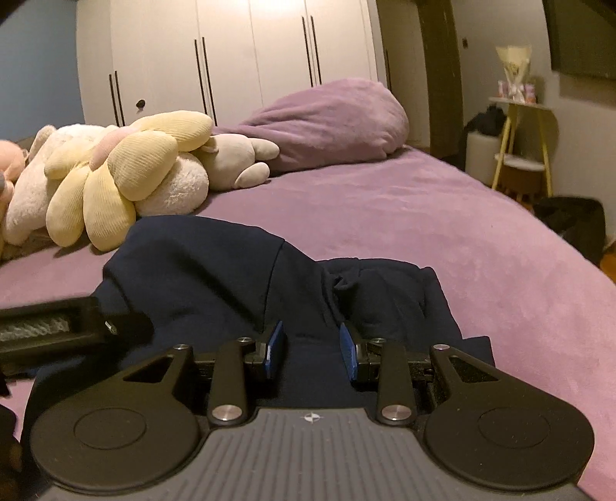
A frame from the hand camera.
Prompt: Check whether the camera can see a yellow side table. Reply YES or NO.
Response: YES

